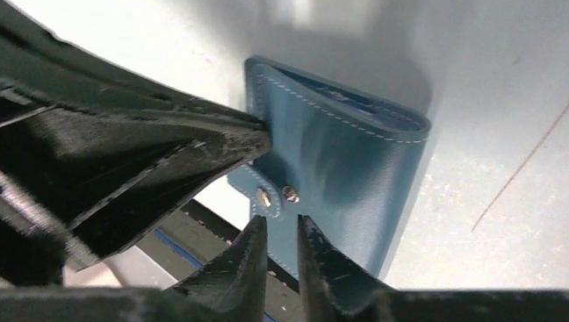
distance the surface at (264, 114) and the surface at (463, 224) 87 millimetres
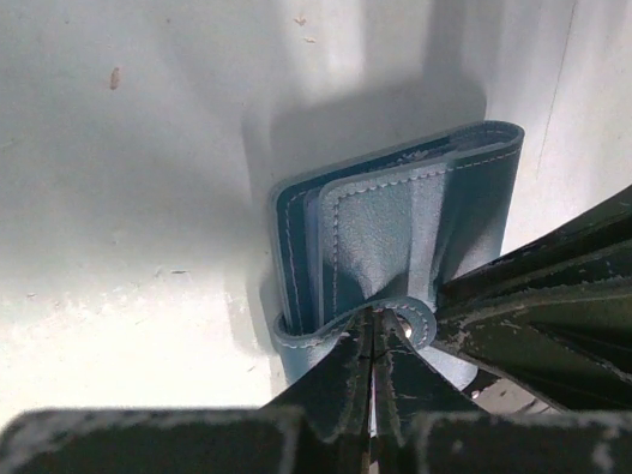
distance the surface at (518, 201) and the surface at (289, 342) 103 millimetres
